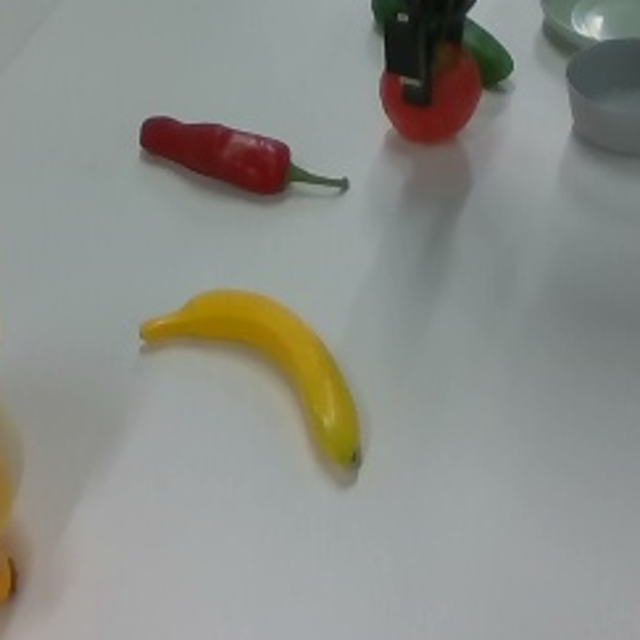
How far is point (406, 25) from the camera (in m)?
1.16
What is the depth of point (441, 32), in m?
1.20
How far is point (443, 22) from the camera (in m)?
1.20
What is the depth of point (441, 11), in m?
1.20
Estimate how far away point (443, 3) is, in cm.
119.2
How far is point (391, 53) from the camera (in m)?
1.19
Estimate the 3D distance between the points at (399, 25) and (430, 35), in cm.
4.6
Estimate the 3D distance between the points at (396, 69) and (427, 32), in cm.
3.6
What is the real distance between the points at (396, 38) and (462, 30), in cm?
11.6
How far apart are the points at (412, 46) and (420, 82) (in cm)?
5.5
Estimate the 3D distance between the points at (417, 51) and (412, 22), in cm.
2.5
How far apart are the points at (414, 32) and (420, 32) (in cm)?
0.6
